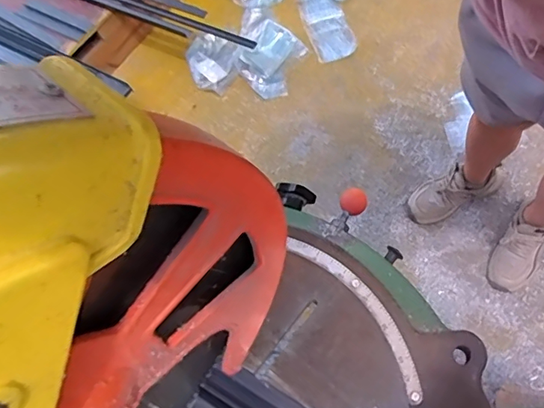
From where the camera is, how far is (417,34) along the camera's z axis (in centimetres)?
149.3

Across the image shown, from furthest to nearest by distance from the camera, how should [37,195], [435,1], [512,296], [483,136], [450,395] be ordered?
[435,1] → [512,296] → [483,136] → [450,395] → [37,195]

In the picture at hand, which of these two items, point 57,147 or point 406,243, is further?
point 406,243

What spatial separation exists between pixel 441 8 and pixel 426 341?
1.388 m

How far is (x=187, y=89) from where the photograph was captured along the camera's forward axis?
1564mm

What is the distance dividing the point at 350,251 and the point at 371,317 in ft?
0.232

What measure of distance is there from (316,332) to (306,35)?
4.238ft

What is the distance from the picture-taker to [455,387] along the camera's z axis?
0.428 metres

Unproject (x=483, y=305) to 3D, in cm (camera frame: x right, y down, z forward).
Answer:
(52.7, 25.3, 117.0)

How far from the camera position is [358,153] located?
4.555ft

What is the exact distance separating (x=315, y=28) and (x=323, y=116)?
33.8 cm

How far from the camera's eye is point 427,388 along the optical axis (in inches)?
17.00

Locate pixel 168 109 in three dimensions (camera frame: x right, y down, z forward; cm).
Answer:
(-29.5, -28.6, 153.5)

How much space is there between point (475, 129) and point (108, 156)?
952mm

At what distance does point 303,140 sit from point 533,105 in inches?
35.41

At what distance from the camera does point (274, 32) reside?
5.170 ft

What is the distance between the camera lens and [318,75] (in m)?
1.513

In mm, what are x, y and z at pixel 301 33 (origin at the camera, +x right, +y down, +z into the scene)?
(100, -558, 1577)

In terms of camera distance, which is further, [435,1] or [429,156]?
[435,1]

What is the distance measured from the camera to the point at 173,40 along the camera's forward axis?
168.7 centimetres

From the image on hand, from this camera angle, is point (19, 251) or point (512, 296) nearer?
point (19, 251)

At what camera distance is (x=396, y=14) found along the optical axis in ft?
5.067

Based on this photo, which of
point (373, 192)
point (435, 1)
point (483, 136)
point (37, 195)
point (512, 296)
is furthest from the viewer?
point (435, 1)
